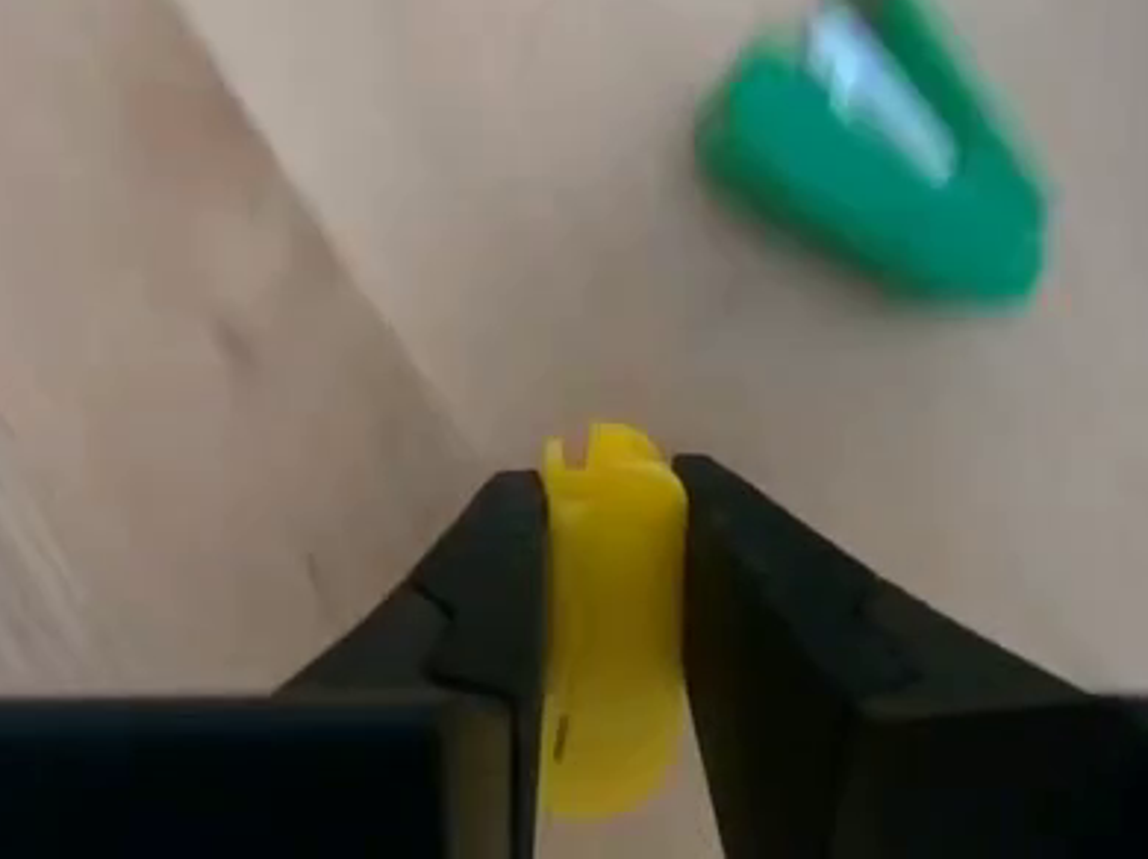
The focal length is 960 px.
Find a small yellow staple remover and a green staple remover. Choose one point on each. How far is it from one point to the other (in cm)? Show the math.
Small yellow staple remover: at (601, 595), depth ≈ 9.3 cm
Green staple remover: at (878, 148), depth ≈ 9.6 cm
Difference in the image plane ≈ 5.3 cm
Depth difference = 9.6 − 9.3 = 0.3 cm
Distance = √(difference in the image plane² + depth difference²) = √(5.3² + 0.3²) = 5.3 cm
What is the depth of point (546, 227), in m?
0.112
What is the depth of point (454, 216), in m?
0.112
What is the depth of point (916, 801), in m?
0.050
